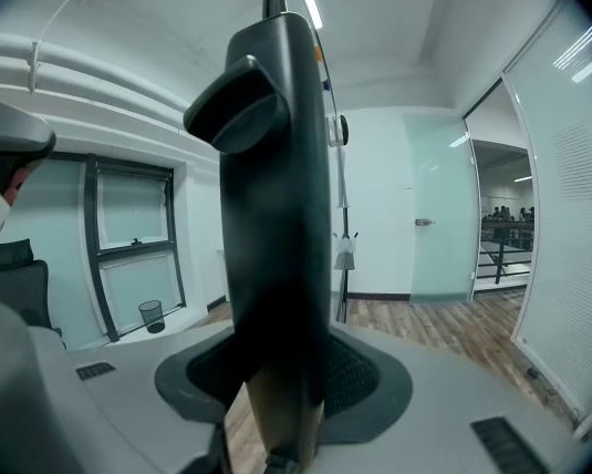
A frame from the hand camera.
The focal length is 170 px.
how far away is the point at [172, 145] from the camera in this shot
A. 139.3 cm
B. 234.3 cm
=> A
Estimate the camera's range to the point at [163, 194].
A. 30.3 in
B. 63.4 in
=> B
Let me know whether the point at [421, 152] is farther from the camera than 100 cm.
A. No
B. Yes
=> B
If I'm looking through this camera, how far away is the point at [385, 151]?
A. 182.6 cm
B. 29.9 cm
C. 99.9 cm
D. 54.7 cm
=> A
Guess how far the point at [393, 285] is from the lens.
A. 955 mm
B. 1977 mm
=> B
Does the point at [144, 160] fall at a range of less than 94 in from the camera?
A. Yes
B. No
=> A
